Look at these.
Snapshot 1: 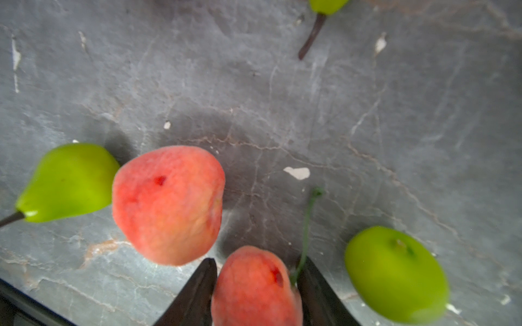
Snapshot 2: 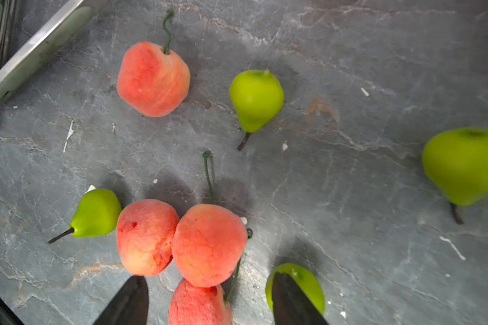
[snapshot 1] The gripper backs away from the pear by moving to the right.
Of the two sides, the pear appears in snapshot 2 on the right.
